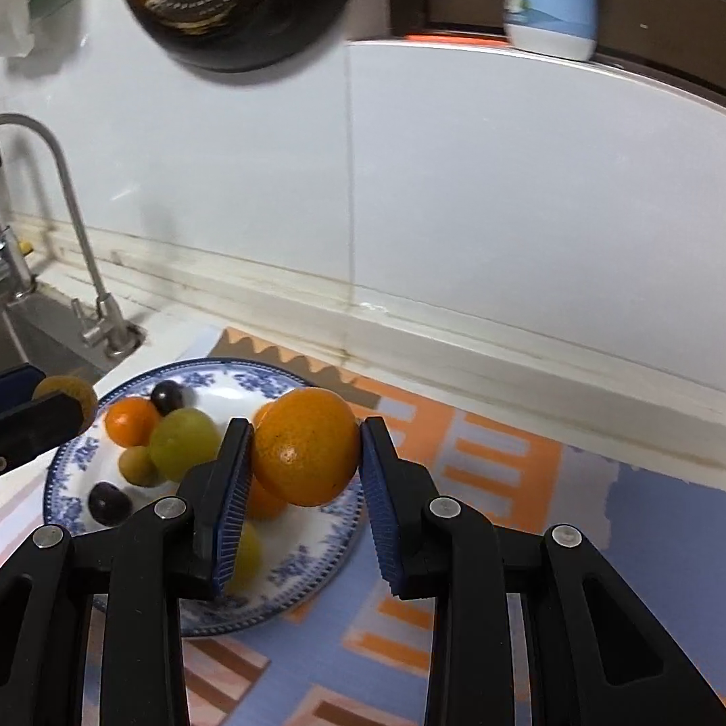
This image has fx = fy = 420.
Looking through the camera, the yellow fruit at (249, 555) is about 178 mm away.
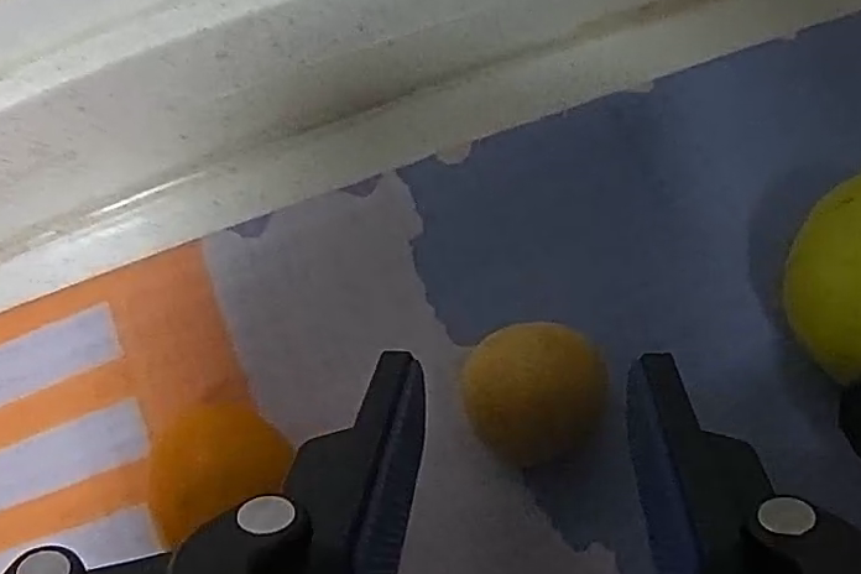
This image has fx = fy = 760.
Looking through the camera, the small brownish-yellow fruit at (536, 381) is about 131 mm away.
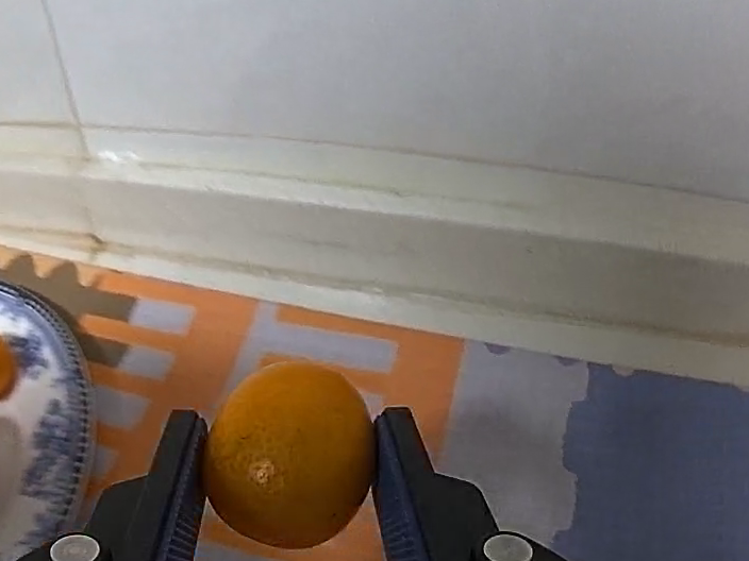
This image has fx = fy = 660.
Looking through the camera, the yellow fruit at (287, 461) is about 102 mm away.
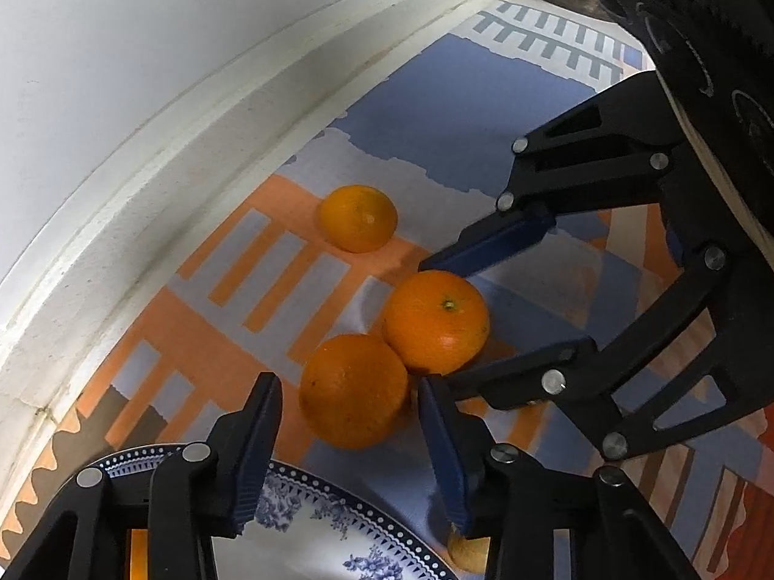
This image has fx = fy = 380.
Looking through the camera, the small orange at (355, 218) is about 160 mm away.
